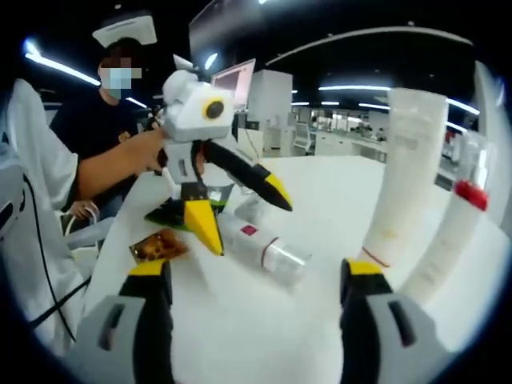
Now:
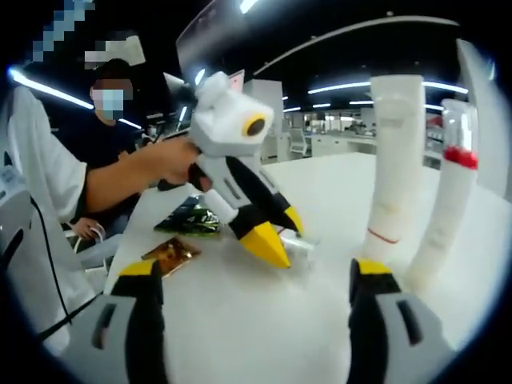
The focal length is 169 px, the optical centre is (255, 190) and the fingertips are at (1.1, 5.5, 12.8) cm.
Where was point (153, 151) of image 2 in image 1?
[140, 138]
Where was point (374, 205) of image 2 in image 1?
[373, 222]
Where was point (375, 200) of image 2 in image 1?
[375, 218]
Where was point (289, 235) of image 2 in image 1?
[282, 245]
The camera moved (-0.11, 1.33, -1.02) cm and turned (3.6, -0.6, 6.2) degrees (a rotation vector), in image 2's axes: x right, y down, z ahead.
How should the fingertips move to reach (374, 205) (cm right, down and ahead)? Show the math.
In image 1: (373, 222)
Lens distortion: too large to triangulate
Depth ≈ 13.8 cm
Right of the camera ≈ 11.9 cm
Down from the camera ≈ 1.4 cm
Offset = (right, down, depth) − fingertips = (11.9, 1.4, 13.8) − (1.1, 5.5, 12.8) = (10.8, -4.1, 1.0) cm
Would the fingertips close on that exact spot? no
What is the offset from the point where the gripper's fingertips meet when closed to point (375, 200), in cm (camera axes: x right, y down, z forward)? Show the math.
In image 1: (375, 218)
Lens distortion: too large to triangulate
Depth ≈ 13.5 cm
Right of the camera ≈ 11.8 cm
Down from the camera ≈ 0.9 cm
Offset = (right, down, depth) − fingertips = (11.8, 0.9, 13.5) − (1.1, 5.5, 12.8) = (10.7, -4.6, 0.7) cm
Would the fingertips close on that exact spot? no
